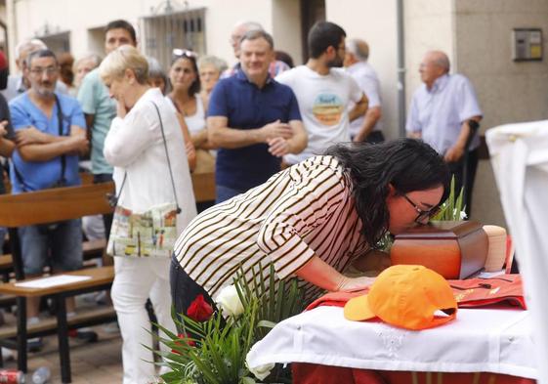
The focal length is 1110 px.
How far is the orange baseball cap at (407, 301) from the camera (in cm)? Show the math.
Endpoints: (347, 301), (454, 318)
True span: about 24.7 cm
Span in pixels = sqrt((454 - 347)^2 + (318 - 301)^2) = 108 px
Distance = focal length * true span / span in pixels = 1110 * 24.7 / 108 = 253.9 cm
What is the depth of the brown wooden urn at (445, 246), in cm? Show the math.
Endpoints: (390, 251), (488, 249)
True span: about 27.4 cm
Span in pixels = sqrt((488 - 390)^2 + (251 - 249)^2) = 98 px
Distance = focal length * true span / span in pixels = 1110 * 27.4 / 98 = 310.3 cm
